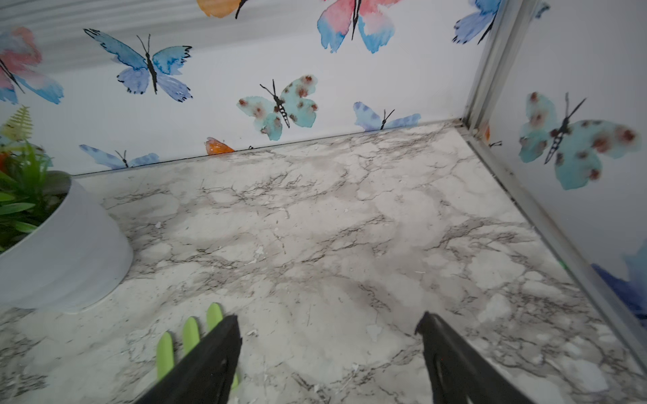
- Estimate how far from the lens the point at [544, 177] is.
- 13.8 inches
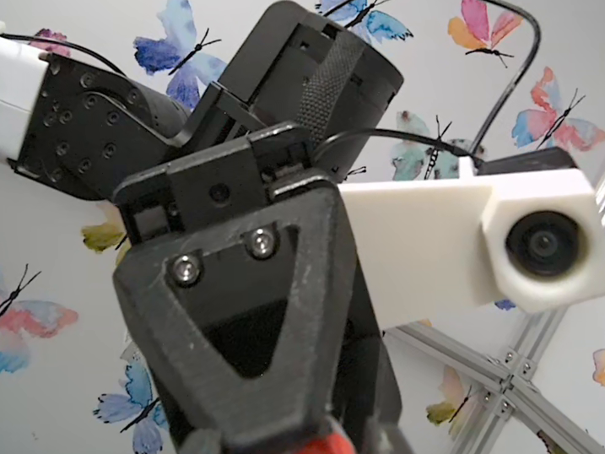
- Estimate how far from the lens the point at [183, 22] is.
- 25.2 inches
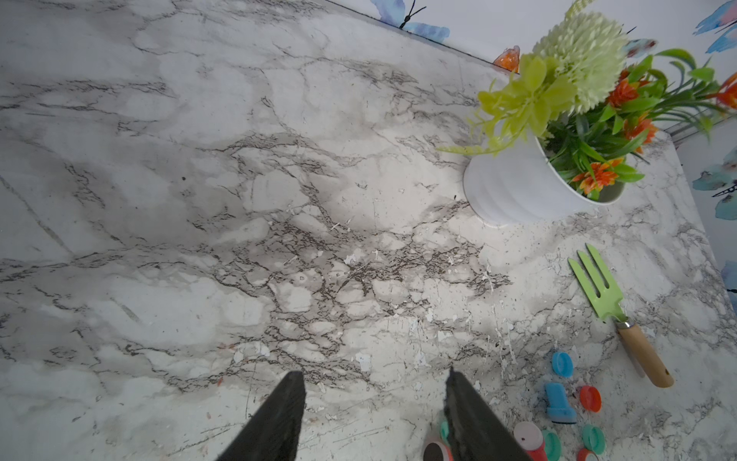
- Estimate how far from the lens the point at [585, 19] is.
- 6.9 inches
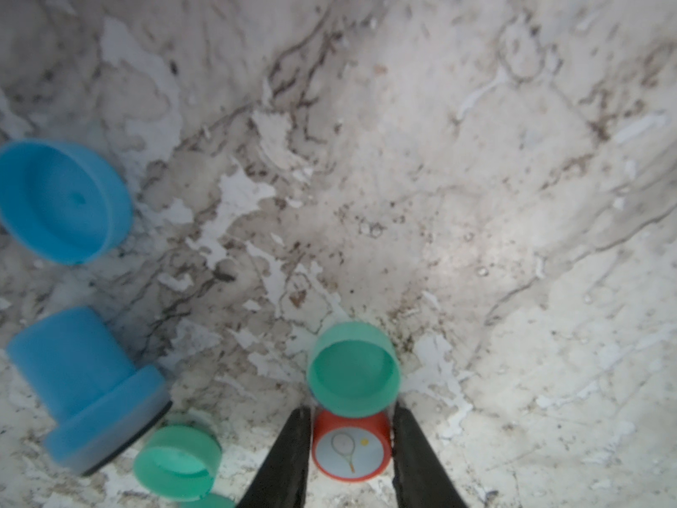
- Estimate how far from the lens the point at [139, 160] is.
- 2.8 inches
